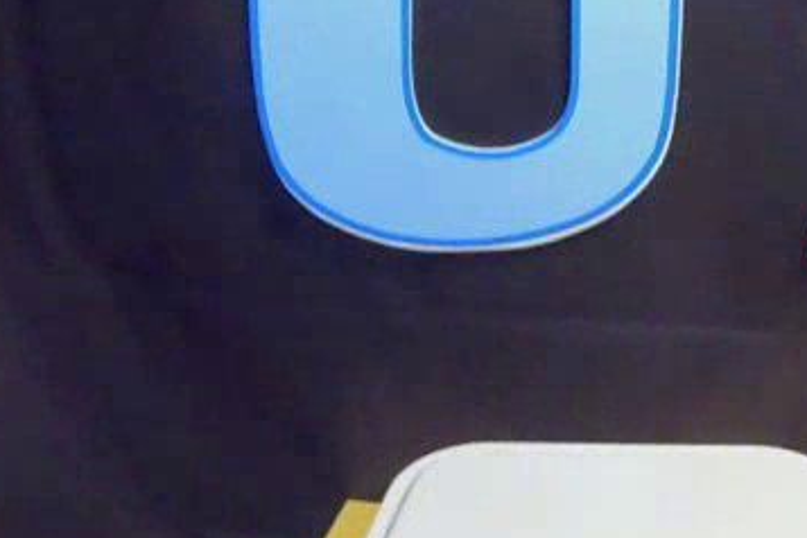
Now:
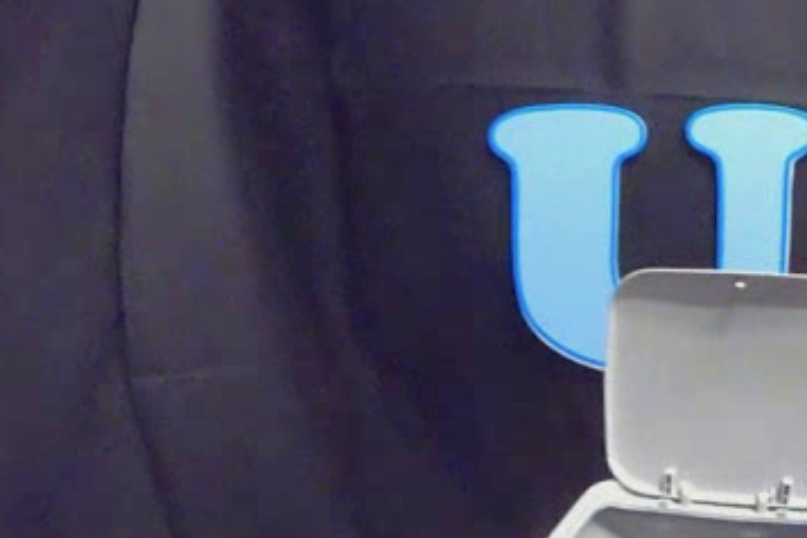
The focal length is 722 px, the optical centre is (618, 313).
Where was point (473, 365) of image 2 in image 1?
[220, 249]
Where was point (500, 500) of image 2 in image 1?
[297, 426]
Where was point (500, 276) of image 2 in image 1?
[241, 117]
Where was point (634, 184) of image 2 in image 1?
out of view
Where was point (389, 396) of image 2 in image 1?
[128, 311]
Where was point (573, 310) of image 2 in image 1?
[342, 158]
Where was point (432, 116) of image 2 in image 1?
out of view
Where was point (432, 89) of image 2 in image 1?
out of view
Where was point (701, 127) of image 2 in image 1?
out of view
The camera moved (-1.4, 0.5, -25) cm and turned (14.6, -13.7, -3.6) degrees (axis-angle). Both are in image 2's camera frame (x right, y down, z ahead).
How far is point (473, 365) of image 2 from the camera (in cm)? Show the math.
Match in image 1: (220, 249)
Lens distortion: too large to triangulate
Estimated depth ≈ 81.1 cm
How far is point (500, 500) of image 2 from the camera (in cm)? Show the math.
Match in image 1: (297, 426)
Lens distortion: too large to triangulate
Estimated depth ≈ 84.6 cm
